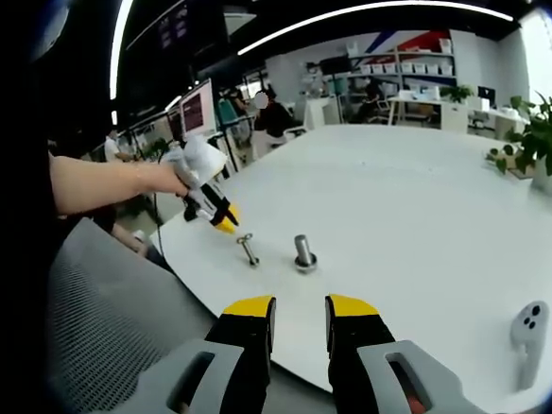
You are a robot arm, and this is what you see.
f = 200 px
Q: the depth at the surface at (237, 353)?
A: It's roughly 2.2 inches from the lens.
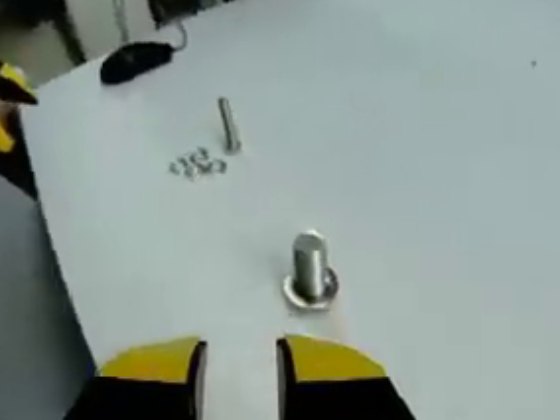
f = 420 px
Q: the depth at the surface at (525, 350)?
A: It's roughly 9.5 inches from the lens.
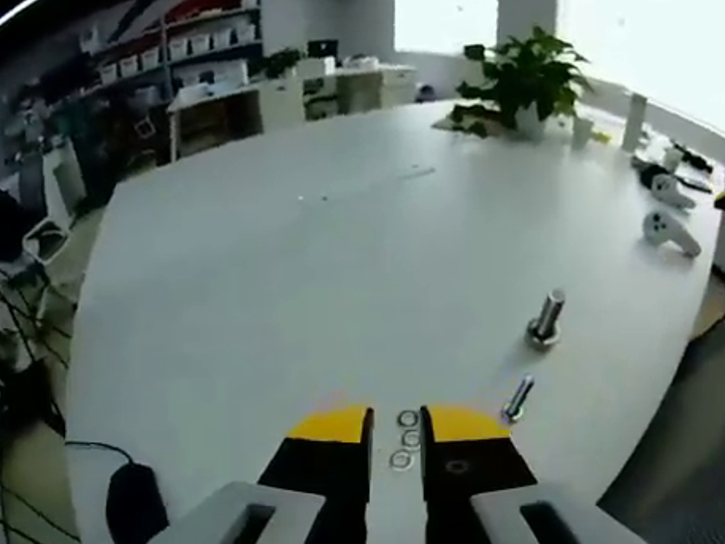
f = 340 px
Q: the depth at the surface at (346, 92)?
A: It's roughly 143.2 inches from the lens.
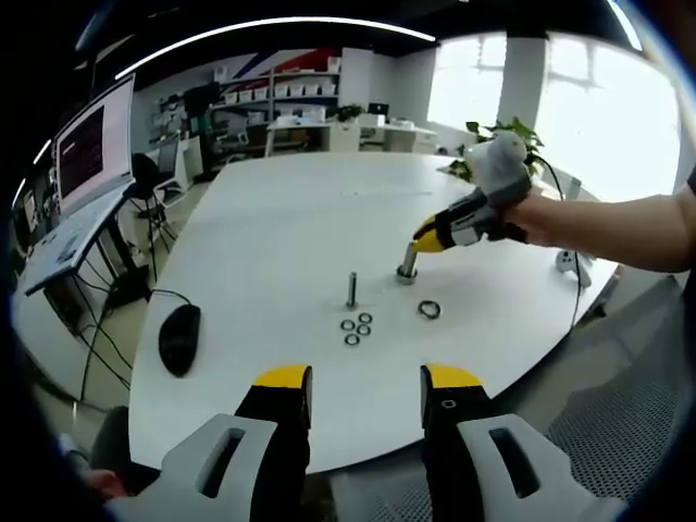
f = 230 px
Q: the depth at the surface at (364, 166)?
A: It's roughly 35.5 inches from the lens.
